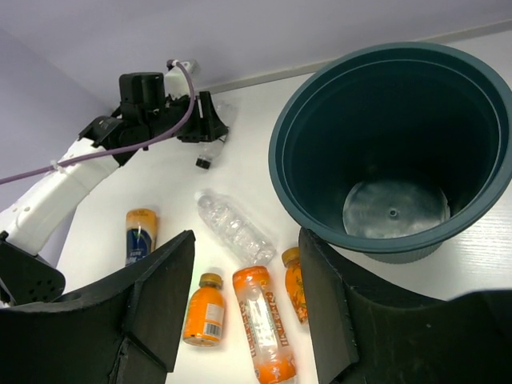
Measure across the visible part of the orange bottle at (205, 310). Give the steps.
Physical span ≈ 12.0 cm
Endpoints: (200, 346), (212, 273)
Apparent span = √((212 − 200)² + (346 − 273)²) = 74 px
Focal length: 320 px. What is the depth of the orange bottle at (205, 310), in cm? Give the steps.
Distance = focal length × physical span ÷ apparent span = 320 × 12.0 ÷ 74 = 51.9 cm
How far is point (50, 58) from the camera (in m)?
0.838
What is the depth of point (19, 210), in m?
0.426
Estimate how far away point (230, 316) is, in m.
0.564
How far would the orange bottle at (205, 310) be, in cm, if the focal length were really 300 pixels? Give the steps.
Distance = focal length × physical span ÷ apparent span = 300 × 12.0 ÷ 74 = 48.6 cm
